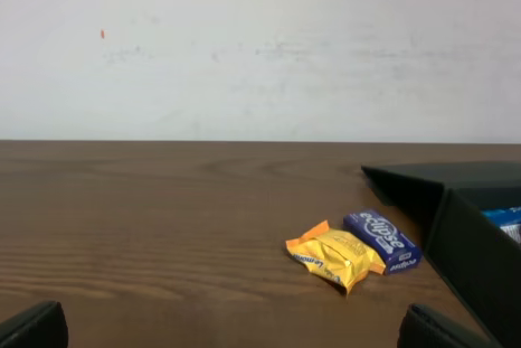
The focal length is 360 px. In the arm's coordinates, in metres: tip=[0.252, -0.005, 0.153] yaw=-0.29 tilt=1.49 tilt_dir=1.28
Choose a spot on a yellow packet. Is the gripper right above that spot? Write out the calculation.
Yellow packet: at (337, 257)
Going straight down, the gripper lands: below the picture
Gap right in the picture ≈ 0.098 m
Gap up in the picture ≈ 0.188 m
Picture right, in the arm's axes = (cos(yaw), sin(yaw)) = (cos(-0.29), sin(-0.29)) = (0.958, -0.286)
Picture up, in the arm's axes = (-sin(yaw), cos(yaw)) = (0.286, 0.958)
Move = gap right × picture right + gap up × picture up = 0.098 × (0.958, -0.286) + 0.188 × (0.286, 0.958) = (0.148, 0.152) m
Target = tip + move = (0.252, -0.005) + (0.148, 0.152) = (0.400, 0.147) m
Length of the move = √(0.148² + 0.152²) = 0.212 m
Lined up (within 0.02 m)? 0.212 ≥ 0.02, so no
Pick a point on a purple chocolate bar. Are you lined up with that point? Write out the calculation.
Purple chocolate bar: at (369, 226)
Going straight down, the gripper lands: below the picture
Gap right in the picture ≈ 0.144 m
Gap up in the picture ≈ 0.236 m
Picture right, in the arm's axes = (cos(yaw), sin(yaw)) = (cos(-0.29), sin(-0.29)) = (0.958, -0.286)
Picture up, in the arm's axes = (-sin(yaw), cos(yaw)) = (0.286, 0.958)
Move = gap right × picture right + gap up × picture up = 0.144 × (0.958, -0.286) + 0.236 × (0.286, 0.958) = (0.205, 0.185) m
Target = tip + move = (0.252, -0.005) + (0.205, 0.185) = (0.457, 0.180) m
Length of the move = √(0.205² + 0.185²) = 0.276 m
Lined up (within 0.02 m)? 0.276 ≥ 0.02, so no
